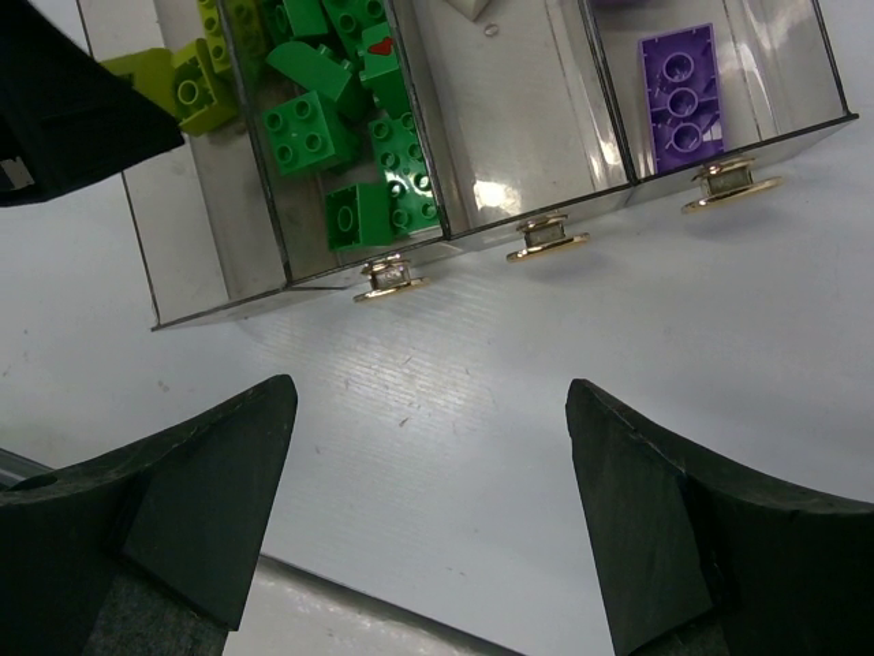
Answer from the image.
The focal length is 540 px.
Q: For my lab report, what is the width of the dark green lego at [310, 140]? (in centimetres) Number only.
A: 3.6
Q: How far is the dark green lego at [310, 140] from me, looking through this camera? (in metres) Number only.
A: 0.253
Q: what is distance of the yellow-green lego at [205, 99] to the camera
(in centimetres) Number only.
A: 30.2
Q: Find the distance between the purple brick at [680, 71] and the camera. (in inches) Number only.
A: 9.6
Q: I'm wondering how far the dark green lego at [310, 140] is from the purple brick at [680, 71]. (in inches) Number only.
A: 6.9
